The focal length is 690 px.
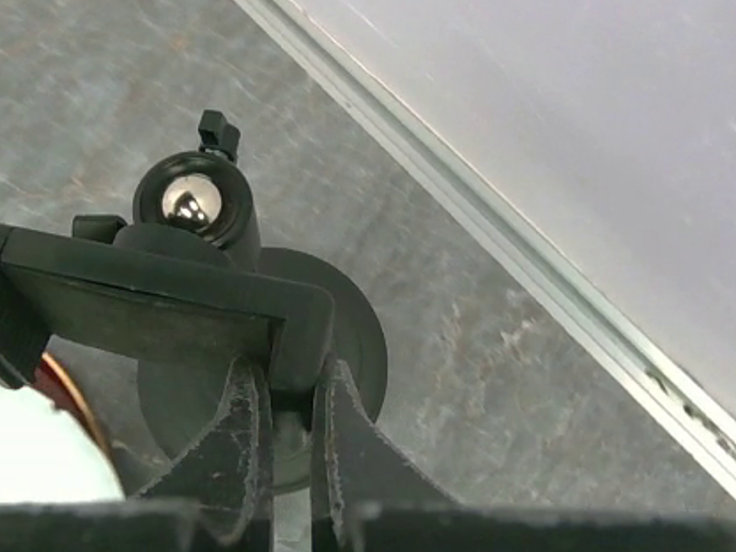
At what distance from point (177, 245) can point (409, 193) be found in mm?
296

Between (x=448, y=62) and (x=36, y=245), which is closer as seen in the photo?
(x=36, y=245)

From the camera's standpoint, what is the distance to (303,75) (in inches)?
18.17

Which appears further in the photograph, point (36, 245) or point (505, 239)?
point (505, 239)

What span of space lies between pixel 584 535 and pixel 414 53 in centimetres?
42.1

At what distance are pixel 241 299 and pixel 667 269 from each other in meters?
0.30

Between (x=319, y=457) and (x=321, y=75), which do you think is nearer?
(x=319, y=457)

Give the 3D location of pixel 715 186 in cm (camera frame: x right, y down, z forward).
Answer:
(14.8, -3.8, 30.8)

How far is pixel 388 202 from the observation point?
424mm

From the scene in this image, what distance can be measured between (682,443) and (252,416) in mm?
325

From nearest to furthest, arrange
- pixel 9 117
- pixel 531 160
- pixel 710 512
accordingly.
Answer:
pixel 710 512, pixel 531 160, pixel 9 117

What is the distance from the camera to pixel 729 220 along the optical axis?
31.4 centimetres

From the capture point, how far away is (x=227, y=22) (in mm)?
480

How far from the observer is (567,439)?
1.213ft

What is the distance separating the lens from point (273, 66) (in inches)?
18.28

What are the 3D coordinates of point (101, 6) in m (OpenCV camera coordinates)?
(-0.194, -0.197, 0.487)

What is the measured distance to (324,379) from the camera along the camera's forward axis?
0.415ft

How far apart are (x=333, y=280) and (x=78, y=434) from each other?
5.21 inches

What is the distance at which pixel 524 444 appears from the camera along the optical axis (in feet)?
1.21

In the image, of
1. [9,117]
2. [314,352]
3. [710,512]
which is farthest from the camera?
[9,117]

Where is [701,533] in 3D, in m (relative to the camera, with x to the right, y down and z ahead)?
(0.016, 0.013, 0.035)

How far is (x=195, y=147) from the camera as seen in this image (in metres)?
0.44

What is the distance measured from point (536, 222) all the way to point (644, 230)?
0.07m
